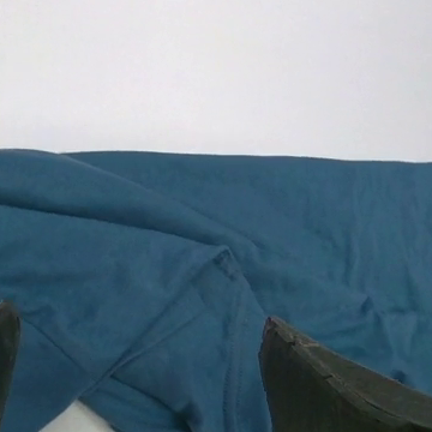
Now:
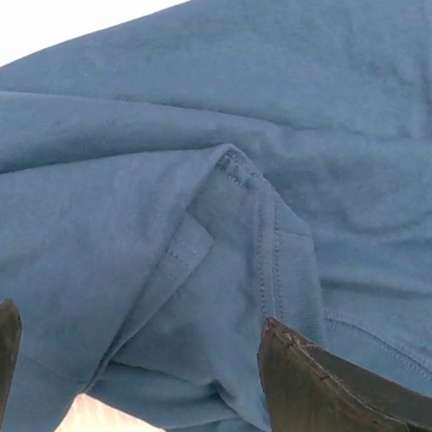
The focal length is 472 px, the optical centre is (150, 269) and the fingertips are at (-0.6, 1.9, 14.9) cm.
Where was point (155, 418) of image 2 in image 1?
out of view
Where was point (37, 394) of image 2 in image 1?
[56, 381]
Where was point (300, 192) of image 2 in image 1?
[262, 295]
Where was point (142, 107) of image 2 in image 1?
[179, 205]
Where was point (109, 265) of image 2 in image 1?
[136, 299]
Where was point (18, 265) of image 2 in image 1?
[72, 280]
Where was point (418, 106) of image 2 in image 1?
[341, 262]
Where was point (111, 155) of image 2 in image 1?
[151, 229]
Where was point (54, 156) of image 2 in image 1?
[114, 217]
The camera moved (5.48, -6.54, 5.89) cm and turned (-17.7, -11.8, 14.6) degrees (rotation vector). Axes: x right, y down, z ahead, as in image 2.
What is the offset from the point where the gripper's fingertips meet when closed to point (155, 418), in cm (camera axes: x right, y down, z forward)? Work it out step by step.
Same point in image 1: out of view, so can't triangulate
Depth ≈ 20.6 cm
Right of the camera = (x - centre x) * depth / focal length = (155 - 150) * 20.6 / 472 = 0.2 cm
Down from the camera = (y - centre y) * depth / focal length = (418 - 269) * 20.6 / 472 = 6.5 cm
From the fingertips = (right, down, depth) - fingertips = (0.2, 6.5, 20.6) - (-0.6, 1.9, 14.9) = (0.8, 4.6, 5.7) cm
Would closing now pinch that exact spot? no
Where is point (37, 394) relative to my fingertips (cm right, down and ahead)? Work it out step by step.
Same point in image 1: (56, 381)
Lens distortion: small
Corrected for the turn = (56, 381) rotated by (17.7, 11.8, -14.6) degrees = (167, 241)
Disparity in y = 241 - 394 = -153 px
Pixels from centre = 241 - 269 = -28 px
Depth = (focal length * move down - pixels from centre * move ahead) / disparity = (472 * (-6.54) - (-28) * 5.89) / (-153) = (-3086.88 - (-164.92)) / (-153) = -2921.96 / (-153) = 19.1 cm
Right of the camera = (x - centre x) * depth / focal length = (37 - 150) * 19.1 / 472 = -4.6 cm
Down from the camera = (y - centre y) * depth / focal length = (394 - 269) * 19.1 / 472 = 5.1 cm
From the fingertips = (right, down, depth) - fingertips = (-4.6, 5.1, 19.1) - (-0.6, 1.9, 14.9) = (-4.0, 3.2, 4.2) cm
Would closing now pinch that exact spot? no
